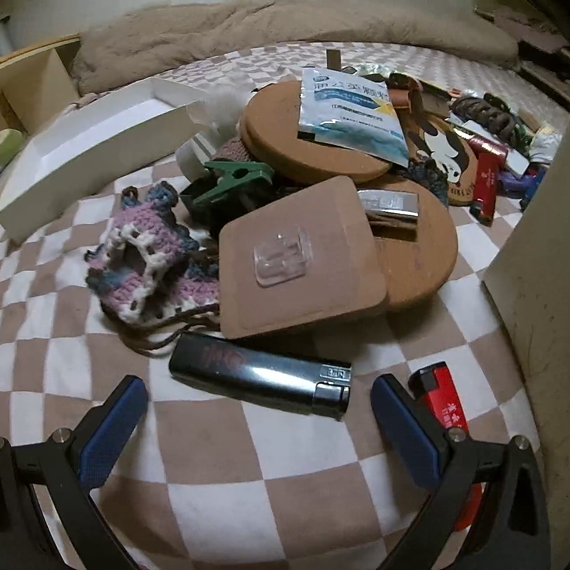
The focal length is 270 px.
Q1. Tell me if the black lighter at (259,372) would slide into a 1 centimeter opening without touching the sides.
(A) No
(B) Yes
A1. (A) No

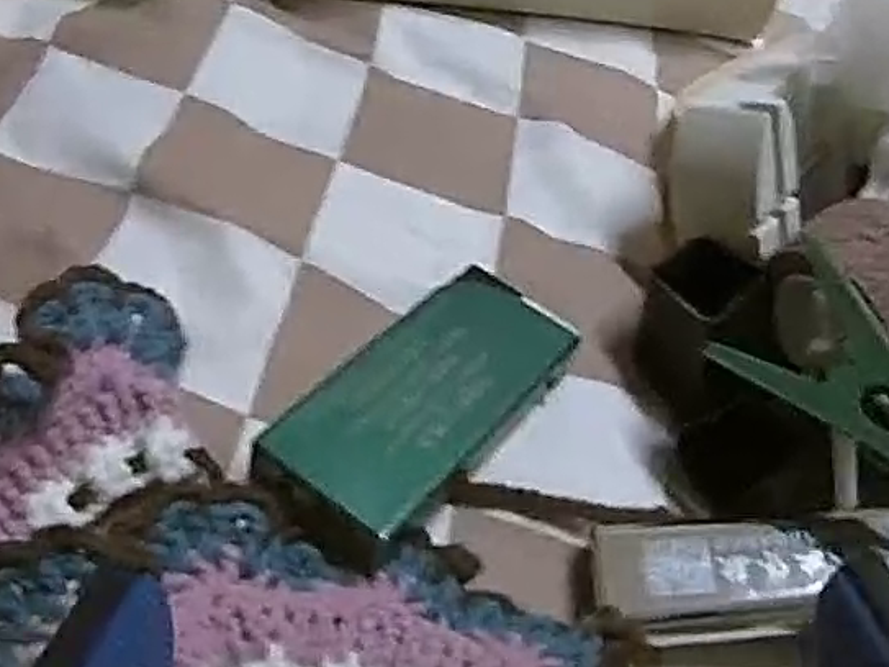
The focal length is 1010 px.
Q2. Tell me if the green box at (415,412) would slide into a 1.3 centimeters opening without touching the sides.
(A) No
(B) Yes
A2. (A) No

